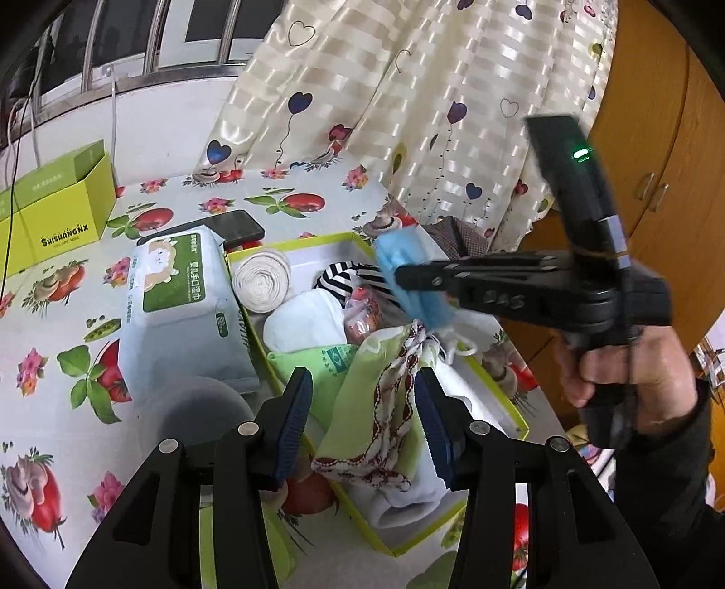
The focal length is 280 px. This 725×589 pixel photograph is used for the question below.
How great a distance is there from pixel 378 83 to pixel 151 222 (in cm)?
45.0

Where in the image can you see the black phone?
(236, 227)

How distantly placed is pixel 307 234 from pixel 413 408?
0.957 ft

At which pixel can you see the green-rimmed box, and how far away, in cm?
(499, 399), 20.9 cm

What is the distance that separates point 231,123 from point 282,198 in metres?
0.177

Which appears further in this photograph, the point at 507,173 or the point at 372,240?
the point at 507,173

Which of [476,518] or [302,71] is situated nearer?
[476,518]

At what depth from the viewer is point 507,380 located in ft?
0.850

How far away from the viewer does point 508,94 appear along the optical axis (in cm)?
45.4

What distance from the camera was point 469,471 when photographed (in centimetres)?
6.3

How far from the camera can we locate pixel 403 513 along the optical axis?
0.131m

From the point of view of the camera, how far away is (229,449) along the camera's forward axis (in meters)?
0.066

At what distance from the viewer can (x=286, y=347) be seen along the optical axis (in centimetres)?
19.2

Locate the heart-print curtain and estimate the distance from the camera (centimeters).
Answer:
(408, 113), 48.9 centimeters

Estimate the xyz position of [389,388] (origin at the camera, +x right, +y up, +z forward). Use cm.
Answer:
(1.5, -4.3, 13.9)

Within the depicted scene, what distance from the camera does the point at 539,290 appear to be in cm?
10.3

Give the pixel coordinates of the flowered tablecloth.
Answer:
(59,317)

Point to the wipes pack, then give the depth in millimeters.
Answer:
[181, 290], 164 millimeters

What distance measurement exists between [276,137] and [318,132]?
8.1 cm

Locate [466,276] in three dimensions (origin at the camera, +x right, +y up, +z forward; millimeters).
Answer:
(55, 15, 137)

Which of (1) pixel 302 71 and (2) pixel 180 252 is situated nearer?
(2) pixel 180 252

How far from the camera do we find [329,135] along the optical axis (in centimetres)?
46.8
